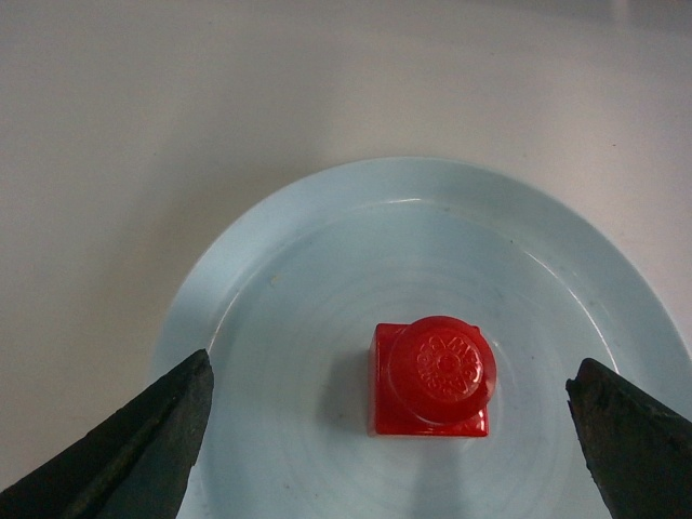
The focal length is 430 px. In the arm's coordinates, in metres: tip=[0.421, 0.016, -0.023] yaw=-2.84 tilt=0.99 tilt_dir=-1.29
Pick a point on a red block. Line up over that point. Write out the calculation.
Red block: at (433, 376)
Where the gripper would land: (387, 372)
Gap right in the image ≈ 0.011 m
Gap up in the image ≈ -0.001 m
Image right, in the arm's axes = (cos(yaw), sin(yaw)) = (cos(-2.84), sin(-2.84)) = (-0.955, -0.297)
Image up, in the arm's axes = (-sin(yaw), cos(yaw)) = (0.297, -0.955)
Move = gap right × image right + gap up × image up = 0.011 × (-0.955, -0.297) + (-0.001) × (0.297, -0.955) = (-0.011, -0.002) m
Goal = tip + move = (0.421, 0.016) + (-0.011, -0.002) = (0.410, 0.014) m
Distance to move = √((-0.011)² + (-0.002)²) = 0.011 m
Lined up before the move (within 0.02 m)? 0.011 < 0.02, so yes
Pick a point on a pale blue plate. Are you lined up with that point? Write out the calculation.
Pale blue plate: at (271, 281)
Where the gripper would land: (387, 372)
Gap right in the image ≈ -0.039 m
Gap up in the image ≈ 0.045 m
Image right, in the arm's axes = (cos(yaw), sin(yaw)) = (cos(-2.84), sin(-2.84)) = (-0.955, -0.297)
Image up, in the arm's axes = (-sin(yaw), cos(yaw)) = (0.297, -0.955)
Move = gap right × image right + gap up × image up = -0.039 × (-0.955, -0.297) + 0.045 × (0.297, -0.955) = (0.051, -0.031) m
Goal = tip + move = (0.421, 0.016) + (0.051, -0.031) = (0.472, -0.015) m
Distance to move = √(0.051² + (-0.031)²) = 0.060 m
Lined up (within 0.02 m)? 0.060 ≥ 0.02, so no
